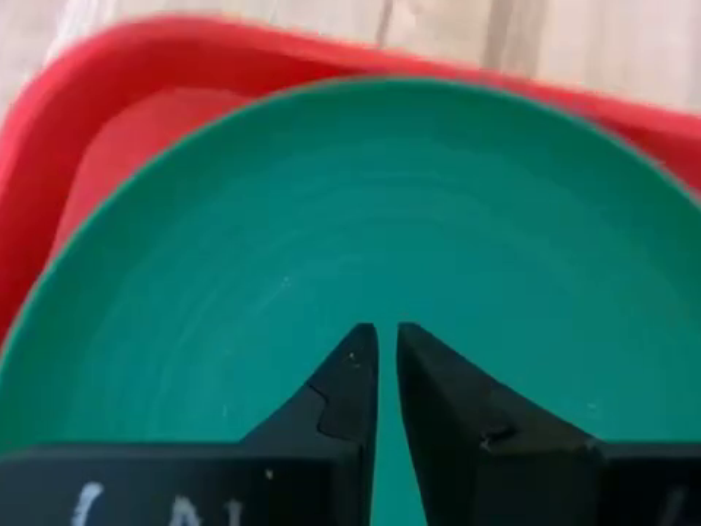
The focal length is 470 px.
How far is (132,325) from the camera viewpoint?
0.491ft

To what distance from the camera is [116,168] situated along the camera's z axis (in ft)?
0.60

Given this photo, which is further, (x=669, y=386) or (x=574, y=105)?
(x=574, y=105)

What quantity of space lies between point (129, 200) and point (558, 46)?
0.608 ft

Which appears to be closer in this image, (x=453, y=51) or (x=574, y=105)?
(x=574, y=105)

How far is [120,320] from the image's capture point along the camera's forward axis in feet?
0.49

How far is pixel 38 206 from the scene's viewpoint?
0.17 meters

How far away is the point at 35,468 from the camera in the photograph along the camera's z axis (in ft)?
0.11

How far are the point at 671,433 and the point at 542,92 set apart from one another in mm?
121

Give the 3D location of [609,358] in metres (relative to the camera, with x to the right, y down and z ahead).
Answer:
(0.083, 0.031, 0.151)

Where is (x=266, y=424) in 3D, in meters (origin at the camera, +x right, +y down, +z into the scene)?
(-0.011, 0.022, 0.063)

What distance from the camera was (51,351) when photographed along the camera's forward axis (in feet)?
0.46

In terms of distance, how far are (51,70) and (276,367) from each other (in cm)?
13.6

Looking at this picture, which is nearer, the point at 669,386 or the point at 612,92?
the point at 669,386

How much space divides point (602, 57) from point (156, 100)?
0.620ft

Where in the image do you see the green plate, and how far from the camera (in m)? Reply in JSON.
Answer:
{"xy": [237, 262], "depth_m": 0.160}

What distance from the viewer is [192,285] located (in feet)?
0.51

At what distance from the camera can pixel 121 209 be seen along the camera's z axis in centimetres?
14.6
